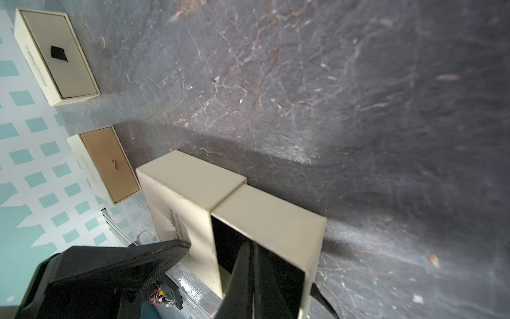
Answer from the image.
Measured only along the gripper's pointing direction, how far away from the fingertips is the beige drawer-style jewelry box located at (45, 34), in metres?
0.143 m
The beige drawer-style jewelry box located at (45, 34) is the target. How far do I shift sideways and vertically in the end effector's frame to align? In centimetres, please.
Left by 20.7 cm; up by 10.8 cm
